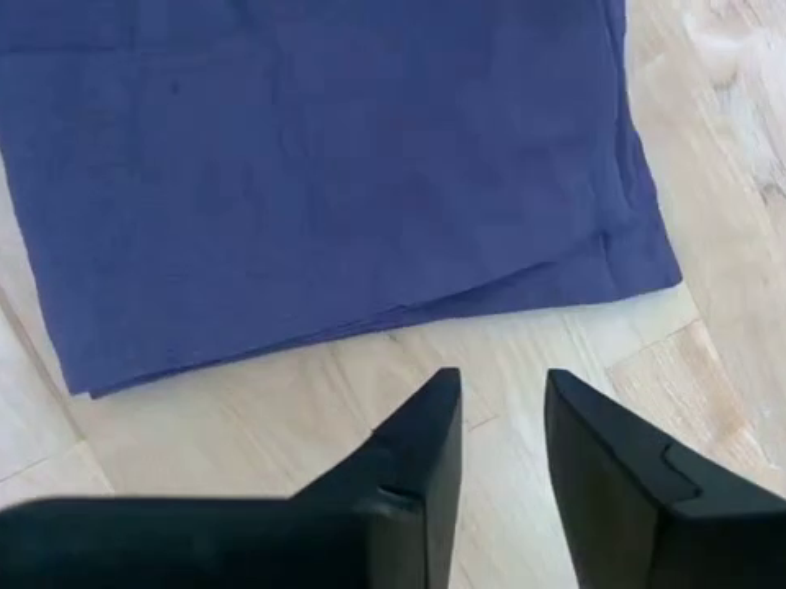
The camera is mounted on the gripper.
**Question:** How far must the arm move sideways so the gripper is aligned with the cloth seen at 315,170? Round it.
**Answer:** It comes to 6 cm left.

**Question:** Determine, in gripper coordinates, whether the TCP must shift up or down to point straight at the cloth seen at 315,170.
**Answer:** It's up in the gripper's frame.

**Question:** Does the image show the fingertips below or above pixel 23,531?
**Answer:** In the image, the fingertips are above pixel 23,531.

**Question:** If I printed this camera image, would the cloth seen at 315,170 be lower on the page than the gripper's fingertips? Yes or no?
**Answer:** No.

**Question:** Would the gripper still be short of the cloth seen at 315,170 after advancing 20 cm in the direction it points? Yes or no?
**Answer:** No

